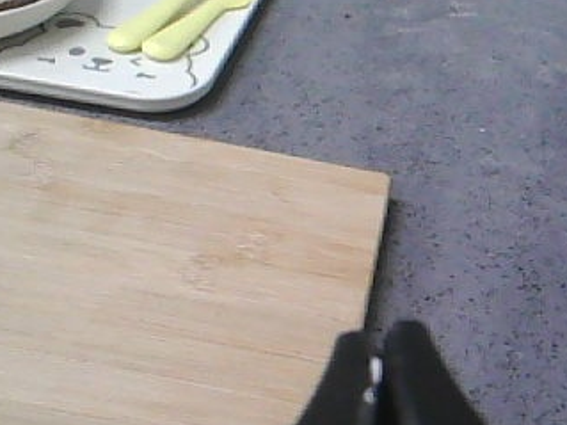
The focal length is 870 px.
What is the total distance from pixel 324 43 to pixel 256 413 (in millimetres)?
332

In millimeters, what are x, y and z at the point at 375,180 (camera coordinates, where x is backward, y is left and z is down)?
(-418, -44, -15)

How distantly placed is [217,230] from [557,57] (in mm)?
329

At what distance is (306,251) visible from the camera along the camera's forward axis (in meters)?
0.373

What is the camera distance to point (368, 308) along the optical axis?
0.372m

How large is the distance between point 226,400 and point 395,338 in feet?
0.669

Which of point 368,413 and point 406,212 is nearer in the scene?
point 368,413

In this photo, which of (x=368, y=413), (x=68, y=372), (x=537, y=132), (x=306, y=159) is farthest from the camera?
(x=537, y=132)

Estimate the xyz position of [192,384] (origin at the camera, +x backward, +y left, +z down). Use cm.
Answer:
(-31.0, 3.0, 5.9)

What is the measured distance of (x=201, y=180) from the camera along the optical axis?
0.408 metres

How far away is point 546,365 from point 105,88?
0.931 ft

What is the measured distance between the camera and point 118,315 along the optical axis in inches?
13.20

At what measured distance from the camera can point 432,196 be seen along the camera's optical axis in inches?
17.45

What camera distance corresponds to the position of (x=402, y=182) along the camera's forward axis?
0.452 metres

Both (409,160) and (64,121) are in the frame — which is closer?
(64,121)

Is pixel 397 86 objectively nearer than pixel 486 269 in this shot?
No

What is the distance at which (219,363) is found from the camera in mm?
318

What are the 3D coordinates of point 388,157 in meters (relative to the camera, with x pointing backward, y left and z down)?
(-0.470, -0.057, -0.030)

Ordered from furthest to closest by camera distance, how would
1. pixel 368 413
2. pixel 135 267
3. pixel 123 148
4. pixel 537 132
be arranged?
pixel 537 132 → pixel 123 148 → pixel 135 267 → pixel 368 413

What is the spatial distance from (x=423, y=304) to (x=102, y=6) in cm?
32.6

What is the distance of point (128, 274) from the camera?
354 millimetres

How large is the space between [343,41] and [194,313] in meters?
0.298

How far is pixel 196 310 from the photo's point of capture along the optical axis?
0.341 metres
